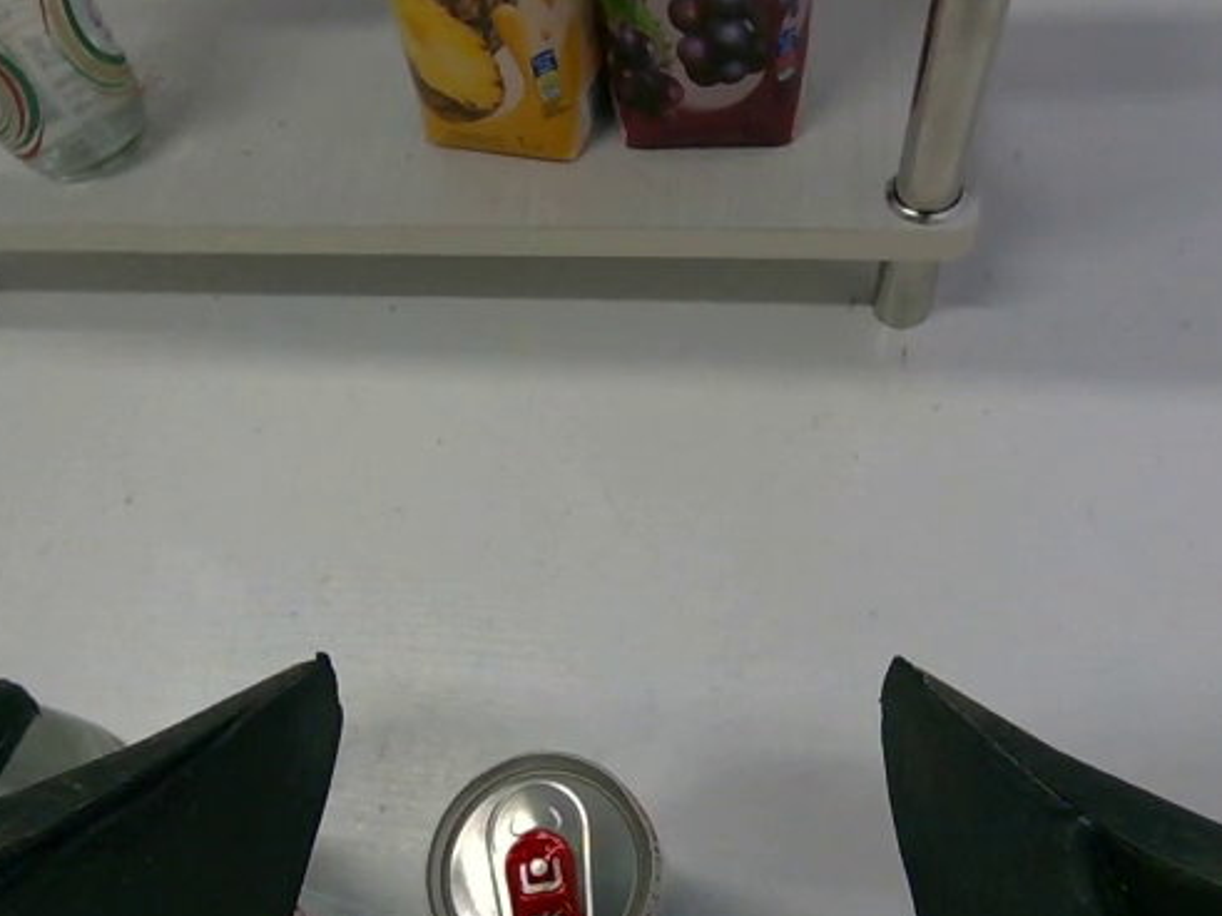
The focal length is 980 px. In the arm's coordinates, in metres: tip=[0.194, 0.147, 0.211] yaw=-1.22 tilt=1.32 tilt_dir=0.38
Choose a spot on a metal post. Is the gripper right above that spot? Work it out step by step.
Metal post: pixel (959, 33)
Spot straight below the gripper: (697, 886)
Error right in the picture ≈ 0.096 m
Error up in the picture ≈ 0.240 m
Picture right, in the arm's axes = (cos(yaw), sin(yaw)) = (cos(-1.22), sin(-1.22)) = (0.344, -0.939)
Picture up, in the arm's axes = (-sin(yaw), cos(yaw)) = (0.939, 0.344)
Move = error right × picture right + error up × picture up = 0.096 × (0.344, -0.939) + 0.240 × (0.939, 0.344) = (0.258, -0.008) m
New position = tip + move = (0.194, 0.147) + (0.258, -0.008) = (0.452, 0.139) m
Distance to move = √(0.258² + (-0.008)²) = 0.258 m
Lined up (within 0.02 m)? 0.258 ≥ 0.02, so no
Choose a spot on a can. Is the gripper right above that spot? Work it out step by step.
Can: pixel (546, 867)
Spot straight below the gripper: (697, 886)
Error right in the picture ≈ -0.024 m
Error up in the picture ≈ -0.014 m
Picture right, in the arm's axes = (cos(yaw), sin(yaw)) = (cos(-1.22), sin(-1.22)) = (0.344, -0.939)
Picture up, in the arm's axes = (-sin(yaw), cos(yaw)) = (0.939, 0.344)
Move = error right × picture right + error up × picture up = -0.024 × (0.344, -0.939) + (-0.014) × (0.939, 0.344) = (-0.021, 0.018) m
New position = tip + move = (0.194, 0.147) + (-0.021, 0.018) = (0.173, 0.165) m
Distance to move = √((-0.021)² + 0.018²) = 0.028 m
Lined up (within 0.02 m)? 0.028 ≥ 0.02, so no
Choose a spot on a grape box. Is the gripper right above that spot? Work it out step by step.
Grape box: pixel (705, 51)
Spot straight below the gripper: (697, 886)
Error right in the picture ≈ 0.015 m
Error up in the picture ≈ 0.274 m
Picture right, in the arm's axes = (cos(yaw), sin(yaw)) = (cos(-1.22), sin(-1.22)) = (0.344, -0.939)
Picture up, in the arm's axes = (-sin(yaw), cos(yaw)) = (0.939, 0.344)
Move = error right × picture right + error up × picture up = 0.015 × (0.344, -0.939) + 0.274 × (0.939, 0.344) = (0.262, 0.080) m
New position = tip + move = (0.194, 0.147) + (0.262, 0.080) = (0.456, 0.227) m
Distance to move = √(0.262² + 0.080²) = 0.274 m
Lined up (within 0.02 m)? 0.274 ≥ 0.02, so no
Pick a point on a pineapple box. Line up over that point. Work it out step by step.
Pineapple box: pixel (501, 51)
Spot straight below the gripper: (697, 886)
Error right in the picture ≈ -0.059 m
Error up in the picture ≈ 0.275 m
Picture right, in the arm's axes = (cos(yaw), sin(yaw)) = (cos(-1.22), sin(-1.22)) = (0.344, -0.939)
Picture up, in the arm's axes = (-sin(yaw), cos(yaw)) = (0.939, 0.344)
Move = error right × picture right + error up × picture up = -0.059 × (0.344, -0.939) + 0.275 × (0.939, 0.344) = (0.238, 0.150) m
New position = tip + move = (0.194, 0.147) + (0.238, 0.150) = (0.432, 0.297) m
Distance to move = √(0.238² + 0.150²) = 0.281 m
Lined up to begin with (within 0.02 m)? 0.281 ≥ 0.02, so no
